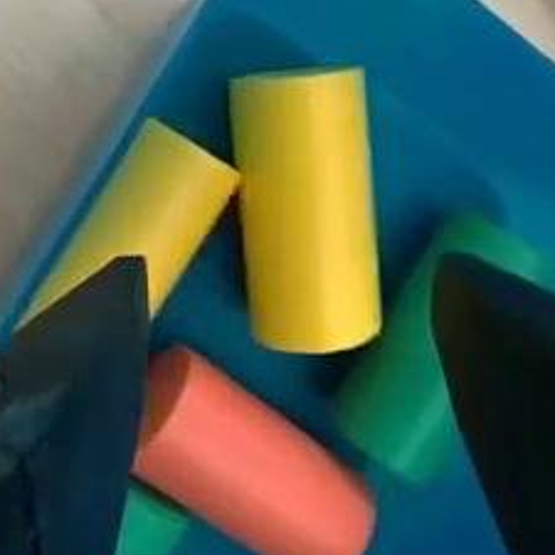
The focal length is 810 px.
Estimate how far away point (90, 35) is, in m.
0.18
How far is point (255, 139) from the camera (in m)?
0.18
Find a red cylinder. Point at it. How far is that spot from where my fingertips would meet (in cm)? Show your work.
Where the fingertips would meet: pixel (281, 296), depth: about 10.9 cm
Red cylinder: pixel (252, 457), depth: about 17.6 cm
Forward = object depth - fingertip depth = 17.6 - 10.9 = 6.7 cm
Right of the fingertips: about 0.0 cm
Down from the fingertips: about 4.7 cm
Total distance = sqrt(forward^2 + right^2 + down^2) = sqrt(6.7^2 + 0.0^2 + 4.7^2) = 8.2 cm
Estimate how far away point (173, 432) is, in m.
0.17
